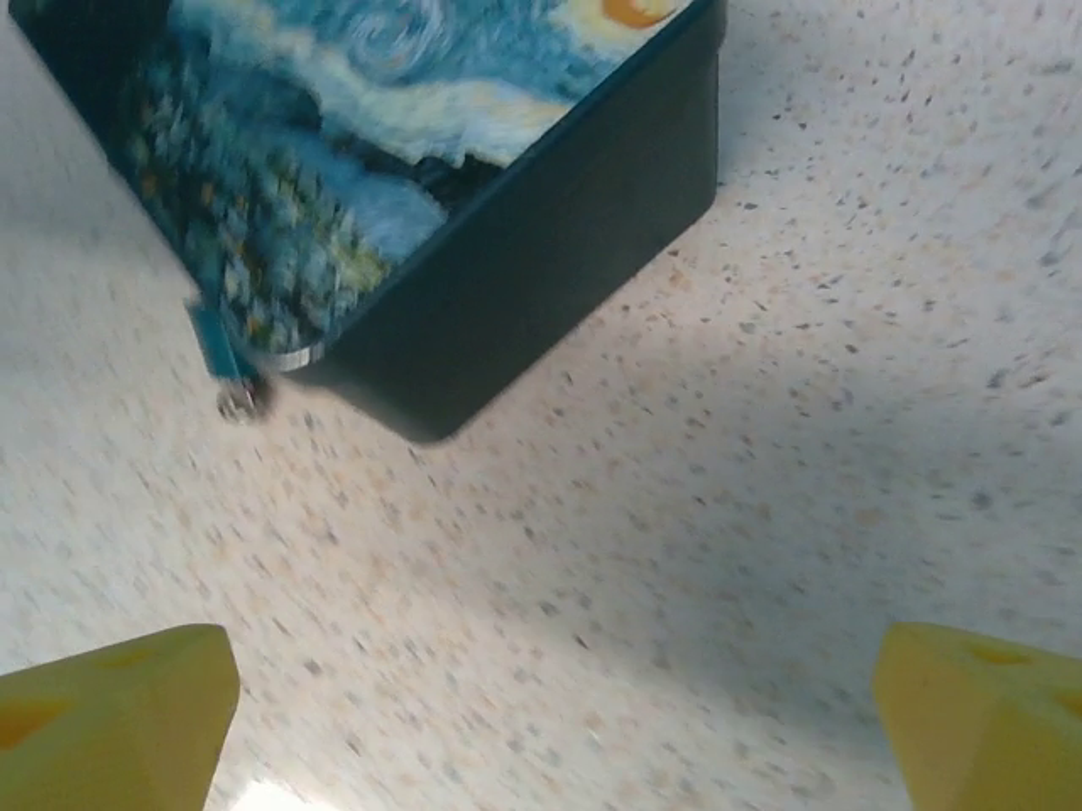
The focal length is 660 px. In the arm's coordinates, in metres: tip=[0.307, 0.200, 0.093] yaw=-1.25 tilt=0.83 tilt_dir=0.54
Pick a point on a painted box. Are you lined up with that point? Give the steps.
Painted box: pixel (403, 190)
Going straight down, the gripper lands at: (629, 652)
Error right in the image ≈ -0.030 m
Error up in the image ≈ 0.089 m
Image right, in the arm's axes = (cos(yaw), sin(yaw)) = (cos(-1.25), sin(-1.25)) = (0.315, -0.949)
Image up, in the arm's axes = (-sin(yaw), cos(yaw)) = (0.949, 0.315)
Move = error right · image right + error up · image up = -0.030 · (0.315, -0.949) + 0.089 · (0.949, 0.315) = (0.075, 0.057) m
Goal = tip + move = (0.307, 0.200) + (0.075, 0.057) = (0.382, 0.257) m
Length of the move = √(0.075² + 0.057²) = 0.094 m
Lined up (within 0.02 m)? 0.094 ≥ 0.02, so no
